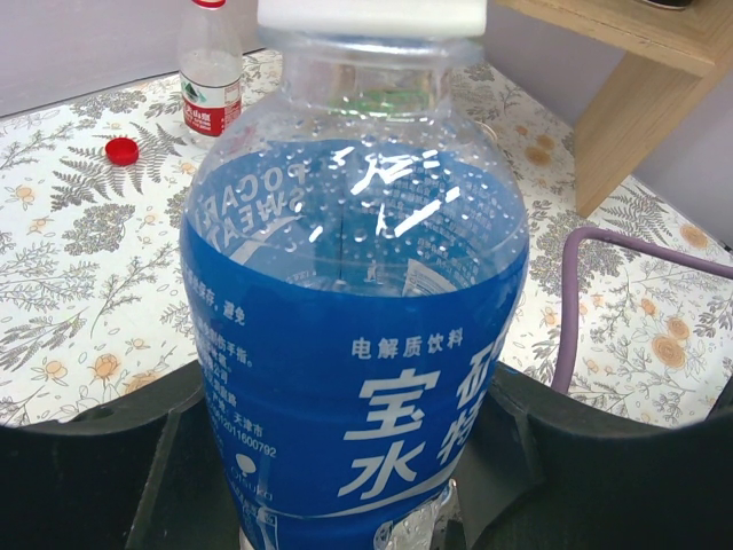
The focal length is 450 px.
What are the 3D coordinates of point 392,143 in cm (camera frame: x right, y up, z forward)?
(0.5, 2.1, 6.9)

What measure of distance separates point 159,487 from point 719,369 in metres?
0.613

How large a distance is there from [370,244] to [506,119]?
686mm

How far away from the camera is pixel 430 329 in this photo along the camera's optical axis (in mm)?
62

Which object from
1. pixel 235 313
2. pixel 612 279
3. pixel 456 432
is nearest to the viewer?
pixel 235 313

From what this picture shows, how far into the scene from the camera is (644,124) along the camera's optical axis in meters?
0.495

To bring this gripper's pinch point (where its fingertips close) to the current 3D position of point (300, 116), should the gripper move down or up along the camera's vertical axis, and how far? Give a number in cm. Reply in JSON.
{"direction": "up", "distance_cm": 4.4}

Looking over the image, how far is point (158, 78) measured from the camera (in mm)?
565

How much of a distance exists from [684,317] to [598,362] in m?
0.153

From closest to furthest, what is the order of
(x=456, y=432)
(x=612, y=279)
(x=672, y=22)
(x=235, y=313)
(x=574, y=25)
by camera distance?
(x=235, y=313), (x=456, y=432), (x=574, y=25), (x=672, y=22), (x=612, y=279)

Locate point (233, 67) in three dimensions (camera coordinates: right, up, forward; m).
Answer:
(-0.124, 0.211, 0.443)

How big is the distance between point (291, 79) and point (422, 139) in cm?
2.4

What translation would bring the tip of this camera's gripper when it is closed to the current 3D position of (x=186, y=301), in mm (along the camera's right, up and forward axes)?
(-155, -3, 260)

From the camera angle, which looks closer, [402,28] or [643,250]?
[402,28]

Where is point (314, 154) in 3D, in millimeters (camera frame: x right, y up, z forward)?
(-7, 19, 68)

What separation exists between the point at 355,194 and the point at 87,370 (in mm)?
377

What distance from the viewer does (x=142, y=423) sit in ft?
0.224

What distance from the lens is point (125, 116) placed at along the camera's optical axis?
51.7 cm

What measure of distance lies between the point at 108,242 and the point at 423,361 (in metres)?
0.441

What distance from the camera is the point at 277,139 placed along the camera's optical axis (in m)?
0.070

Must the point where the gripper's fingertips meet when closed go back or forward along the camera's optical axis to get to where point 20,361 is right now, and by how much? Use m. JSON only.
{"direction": "forward", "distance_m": 0.204}

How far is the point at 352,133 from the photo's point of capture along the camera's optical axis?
0.070m

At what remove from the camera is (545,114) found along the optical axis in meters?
0.697

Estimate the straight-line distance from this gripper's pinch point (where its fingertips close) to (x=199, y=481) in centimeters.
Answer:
7.4

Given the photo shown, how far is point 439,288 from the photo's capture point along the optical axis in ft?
0.206

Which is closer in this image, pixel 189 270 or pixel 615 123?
pixel 189 270

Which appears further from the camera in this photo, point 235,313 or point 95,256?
point 95,256
